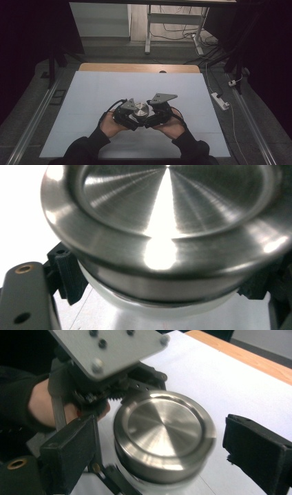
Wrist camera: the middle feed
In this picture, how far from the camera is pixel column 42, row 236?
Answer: Approx. 20.0 centimetres
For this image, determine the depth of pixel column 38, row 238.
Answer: Approx. 19.9 centimetres
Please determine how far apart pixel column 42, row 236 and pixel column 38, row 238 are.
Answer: Approx. 0.5 centimetres
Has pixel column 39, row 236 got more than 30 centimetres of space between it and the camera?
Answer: No
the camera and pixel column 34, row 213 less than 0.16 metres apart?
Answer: No
